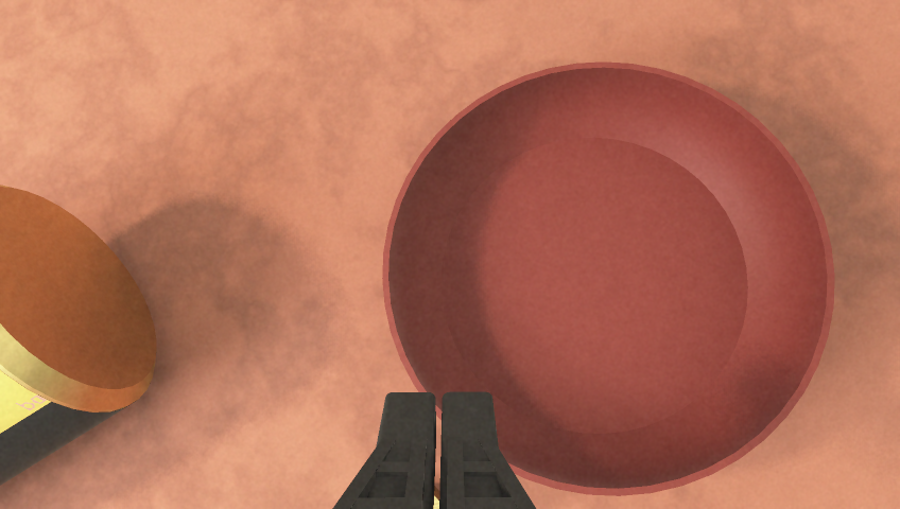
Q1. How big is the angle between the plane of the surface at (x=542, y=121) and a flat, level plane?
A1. 52°

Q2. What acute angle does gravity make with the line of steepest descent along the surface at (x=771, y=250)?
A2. 39°

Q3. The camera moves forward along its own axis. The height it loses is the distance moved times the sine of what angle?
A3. 76°

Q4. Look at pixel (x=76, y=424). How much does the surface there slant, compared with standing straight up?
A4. 4°

